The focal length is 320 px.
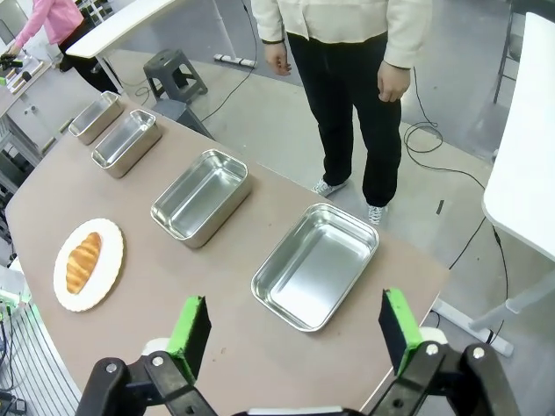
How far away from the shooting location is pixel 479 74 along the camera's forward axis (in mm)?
1912

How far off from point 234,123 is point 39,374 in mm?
1891

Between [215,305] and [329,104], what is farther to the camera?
[329,104]

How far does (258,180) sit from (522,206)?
1.717ft

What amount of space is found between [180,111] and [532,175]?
1570mm

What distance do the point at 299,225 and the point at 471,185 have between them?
140.3cm

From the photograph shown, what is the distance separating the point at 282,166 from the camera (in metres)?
1.838

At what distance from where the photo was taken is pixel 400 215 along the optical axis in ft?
4.869

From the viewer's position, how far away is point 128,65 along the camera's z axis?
319.0 cm

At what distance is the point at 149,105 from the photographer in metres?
2.531

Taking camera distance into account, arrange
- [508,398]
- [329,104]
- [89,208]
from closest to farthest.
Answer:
1. [508,398]
2. [89,208]
3. [329,104]

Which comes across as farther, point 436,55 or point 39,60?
point 436,55

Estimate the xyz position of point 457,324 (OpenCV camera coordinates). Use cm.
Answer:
(76.2, 49.0, 112.7)

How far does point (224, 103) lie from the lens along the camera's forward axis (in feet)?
7.547

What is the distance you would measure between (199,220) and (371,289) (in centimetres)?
34.3

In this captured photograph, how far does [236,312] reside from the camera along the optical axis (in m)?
0.492

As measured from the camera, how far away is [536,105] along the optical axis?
1.898ft

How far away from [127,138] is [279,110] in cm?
146.0

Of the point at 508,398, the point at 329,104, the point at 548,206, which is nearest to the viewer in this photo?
the point at 508,398

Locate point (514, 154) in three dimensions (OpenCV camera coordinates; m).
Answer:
(0.496, -0.114, 0.526)

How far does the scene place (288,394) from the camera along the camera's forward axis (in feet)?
1.336

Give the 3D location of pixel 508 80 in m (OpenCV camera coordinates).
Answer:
(1.761, -0.988, 1.820)

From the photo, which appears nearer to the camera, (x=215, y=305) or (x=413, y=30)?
(x=215, y=305)
